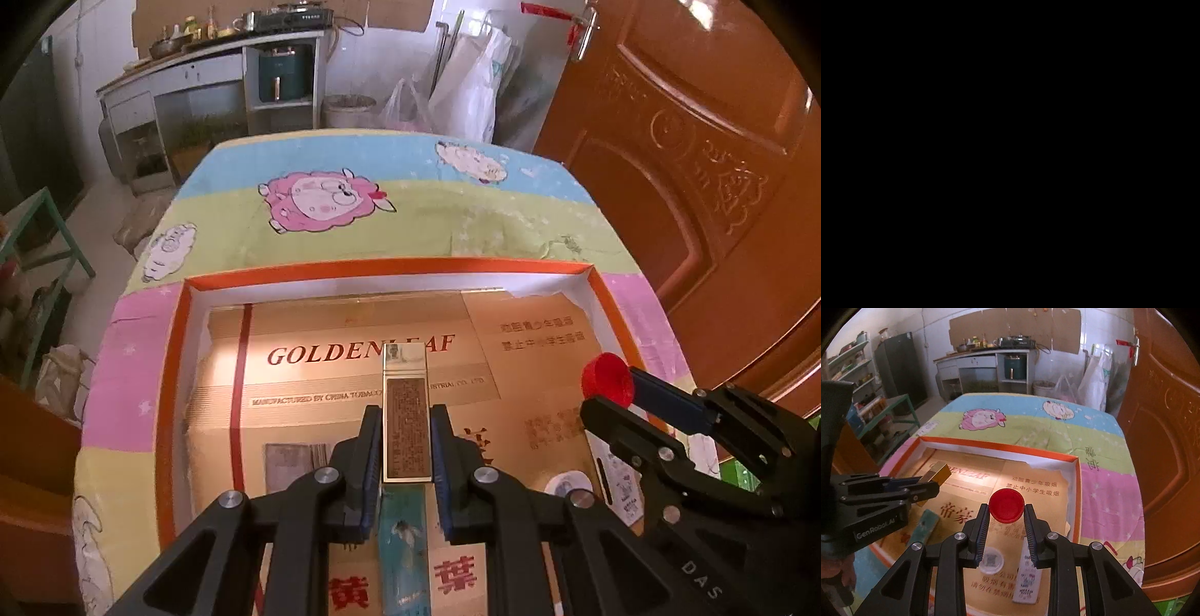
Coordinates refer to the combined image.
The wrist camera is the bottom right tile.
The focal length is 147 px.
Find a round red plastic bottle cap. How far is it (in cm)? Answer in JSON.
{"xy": [1007, 506], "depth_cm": 12.2}
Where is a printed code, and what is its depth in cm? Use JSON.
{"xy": [991, 563], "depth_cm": 13.4}
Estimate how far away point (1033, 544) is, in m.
0.075
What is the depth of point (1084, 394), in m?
1.019
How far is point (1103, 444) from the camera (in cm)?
26.4
